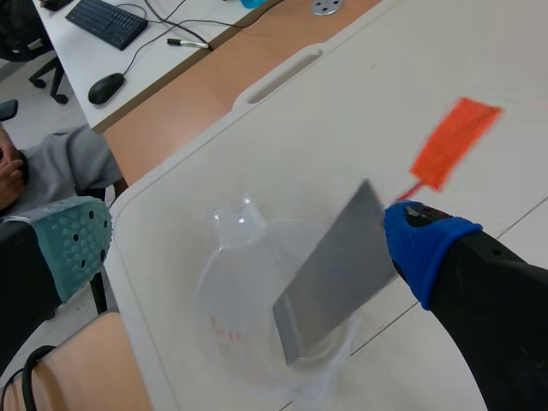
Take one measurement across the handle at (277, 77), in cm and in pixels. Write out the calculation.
Real size ≈ 12.8 cm
Edge pixels: (233, 109), (322, 45)
Size in pixels = √((322 - 233)² + (109 - 45)²) = 110 px
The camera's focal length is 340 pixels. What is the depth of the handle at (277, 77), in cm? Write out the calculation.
Depth = focal length · real size / size in pixels = 340 · 12.8 / 110 = 39.6 cm
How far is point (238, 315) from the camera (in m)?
0.273
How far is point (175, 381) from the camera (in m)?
0.264
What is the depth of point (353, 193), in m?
0.292
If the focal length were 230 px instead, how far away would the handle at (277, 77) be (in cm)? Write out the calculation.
Depth = focal length · real size / size in pixels = 230 · 12.8 / 110 = 26.8 cm
